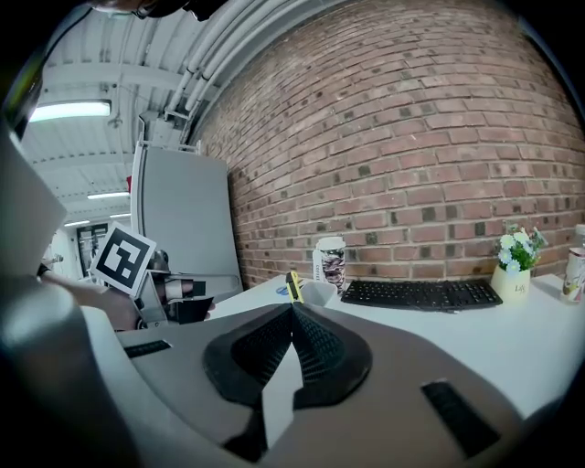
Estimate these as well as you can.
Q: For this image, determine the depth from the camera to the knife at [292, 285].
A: 0.315 metres
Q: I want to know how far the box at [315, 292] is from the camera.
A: 0.343 metres
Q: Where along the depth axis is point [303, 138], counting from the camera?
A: 0.525 metres
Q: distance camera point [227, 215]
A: 0.800 metres
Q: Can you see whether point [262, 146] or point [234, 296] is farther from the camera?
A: point [262, 146]
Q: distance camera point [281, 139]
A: 0.592 metres
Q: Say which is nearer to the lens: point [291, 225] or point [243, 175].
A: point [291, 225]
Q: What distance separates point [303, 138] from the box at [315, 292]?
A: 0.597 metres
